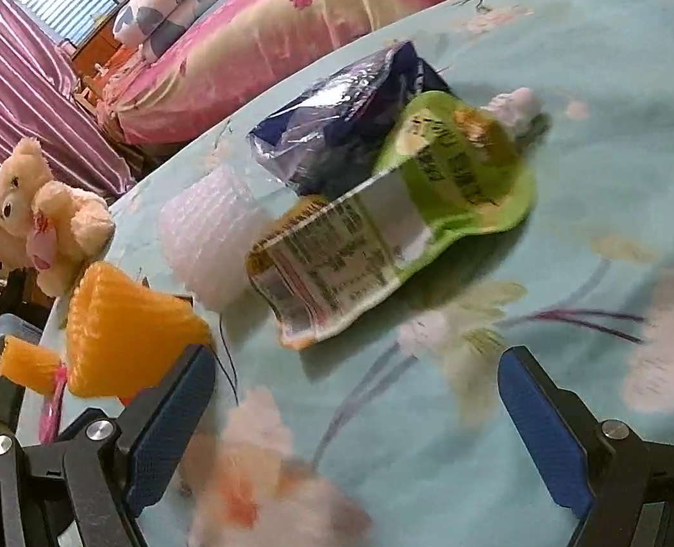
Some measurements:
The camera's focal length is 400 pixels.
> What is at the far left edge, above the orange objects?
It is a light tan teddy bear.
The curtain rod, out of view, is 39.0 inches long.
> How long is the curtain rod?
39.0 inches
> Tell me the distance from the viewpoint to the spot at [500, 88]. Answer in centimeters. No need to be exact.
16 cm
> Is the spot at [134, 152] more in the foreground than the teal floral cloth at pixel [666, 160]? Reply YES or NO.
NO
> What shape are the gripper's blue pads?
They are flat and roughly rectangular.
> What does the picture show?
A robot gripper is open over a floral bedsheet with packages, a bumpy whitish object, orange objects and a stuffed toy, with pink bedding in the background.
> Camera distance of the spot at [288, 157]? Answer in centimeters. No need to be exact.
17 cm
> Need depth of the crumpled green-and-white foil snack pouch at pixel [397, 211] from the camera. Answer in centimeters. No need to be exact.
13 cm
